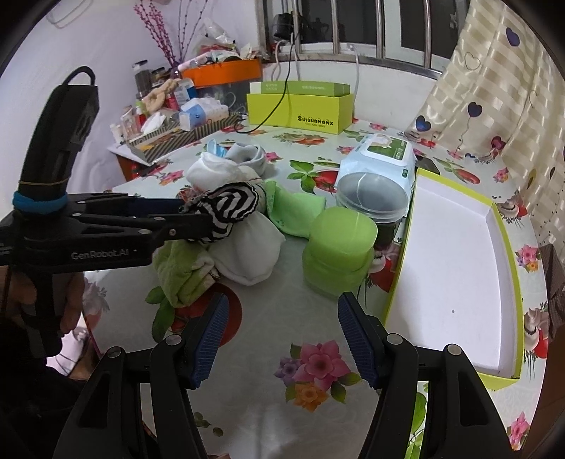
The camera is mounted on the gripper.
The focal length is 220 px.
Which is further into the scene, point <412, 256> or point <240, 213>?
Point <412, 256>.
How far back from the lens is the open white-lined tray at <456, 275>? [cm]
17.6 cm.
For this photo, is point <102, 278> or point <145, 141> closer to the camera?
Point <102, 278>.
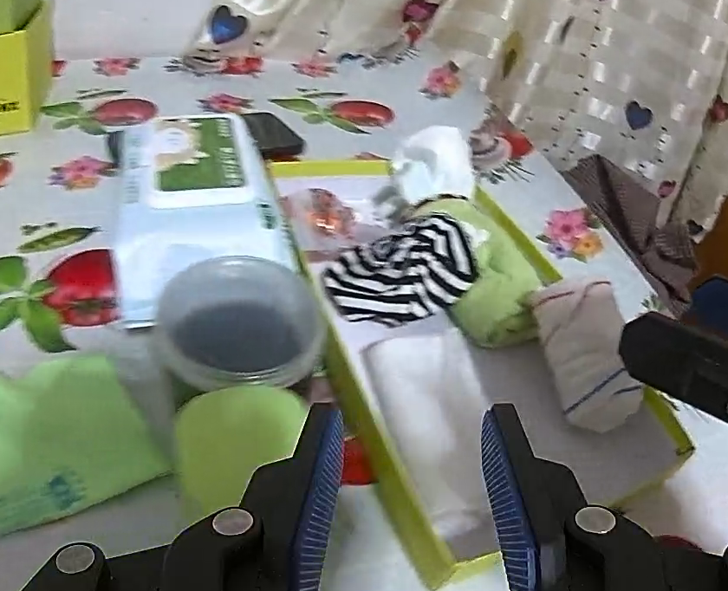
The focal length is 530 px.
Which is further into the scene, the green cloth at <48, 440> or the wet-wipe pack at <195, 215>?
The wet-wipe pack.
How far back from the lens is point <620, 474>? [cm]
24.4 cm.
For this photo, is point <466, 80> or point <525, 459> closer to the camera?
Point <525, 459>.
